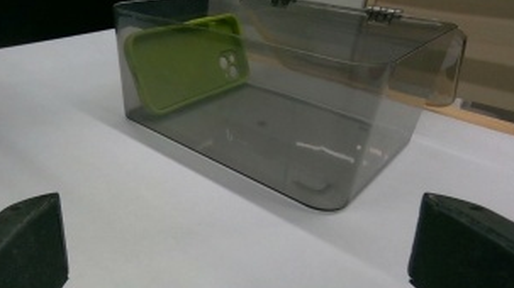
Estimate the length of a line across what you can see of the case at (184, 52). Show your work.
Actual span ~ 5.3 cm
Endpoints: (176, 26), (200, 98)
Span in pixels = sqrt((200 - 176)**2 + (98 - 26)**2) = 76 px
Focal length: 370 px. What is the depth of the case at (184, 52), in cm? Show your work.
Distance = focal length * actual span / span in pixels = 370 * 5.3 / 76 = 25.8 cm
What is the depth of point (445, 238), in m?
0.084
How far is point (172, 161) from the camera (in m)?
0.291
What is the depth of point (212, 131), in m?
0.277
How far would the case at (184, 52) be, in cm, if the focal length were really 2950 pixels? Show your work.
Distance = focal length * actual span / span in pixels = 2950 * 5.3 / 76 = 205.7 cm
